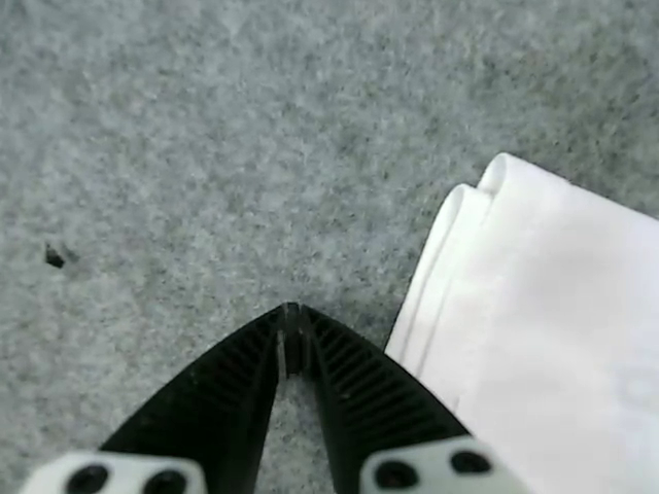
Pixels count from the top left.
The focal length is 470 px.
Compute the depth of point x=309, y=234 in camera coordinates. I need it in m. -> 0.121 meters
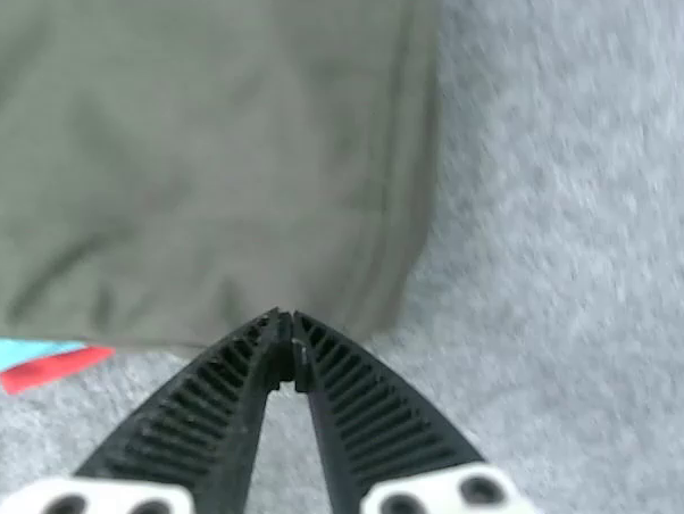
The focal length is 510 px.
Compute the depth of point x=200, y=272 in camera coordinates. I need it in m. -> 0.211 meters
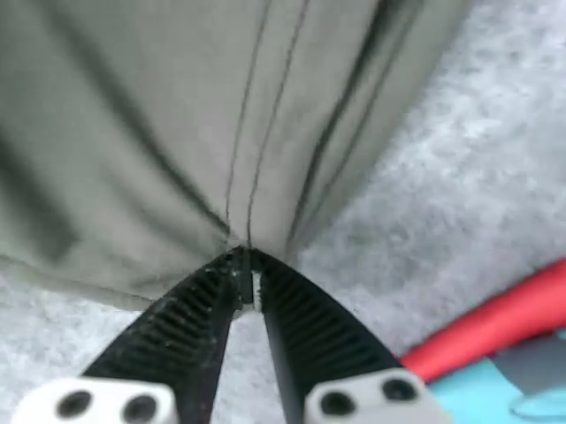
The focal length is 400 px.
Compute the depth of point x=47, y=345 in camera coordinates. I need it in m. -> 0.173 meters
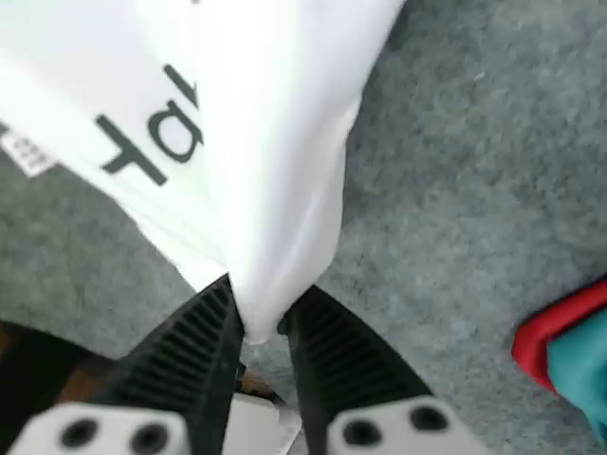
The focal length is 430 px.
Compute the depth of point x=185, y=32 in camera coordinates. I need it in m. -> 0.139 meters
